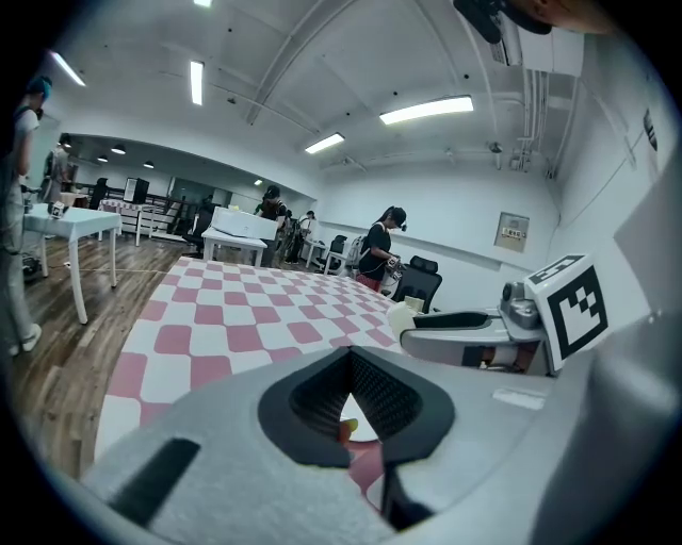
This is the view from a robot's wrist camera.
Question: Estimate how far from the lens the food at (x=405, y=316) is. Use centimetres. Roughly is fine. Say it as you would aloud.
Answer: Eighteen centimetres.

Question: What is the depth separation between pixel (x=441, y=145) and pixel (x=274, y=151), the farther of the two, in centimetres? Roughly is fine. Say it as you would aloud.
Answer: One hundred thirty centimetres.

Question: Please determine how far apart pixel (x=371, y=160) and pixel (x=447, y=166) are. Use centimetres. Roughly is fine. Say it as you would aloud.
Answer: One hundred sixty-nine centimetres.

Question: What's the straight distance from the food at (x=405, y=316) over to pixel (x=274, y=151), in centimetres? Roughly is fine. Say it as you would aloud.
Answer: Four hundred ninety-eight centimetres.

